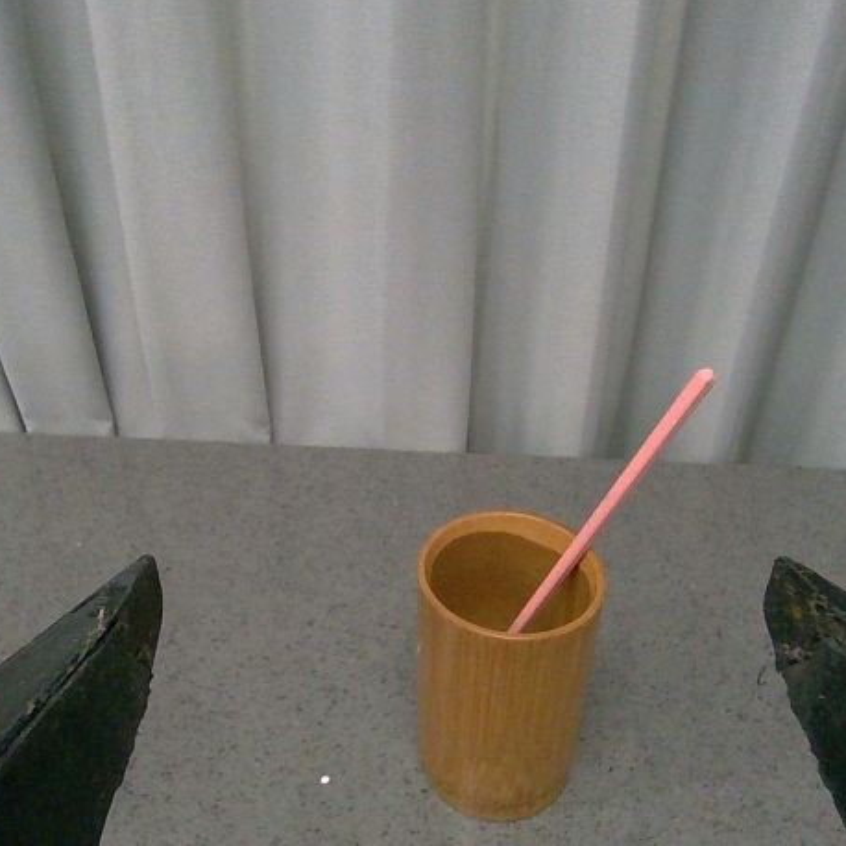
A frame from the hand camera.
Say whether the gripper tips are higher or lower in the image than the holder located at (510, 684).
higher
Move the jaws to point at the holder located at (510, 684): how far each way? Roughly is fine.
right by 4 centimeters / down by 18 centimeters
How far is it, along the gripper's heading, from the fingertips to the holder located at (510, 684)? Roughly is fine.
about 13 centimeters
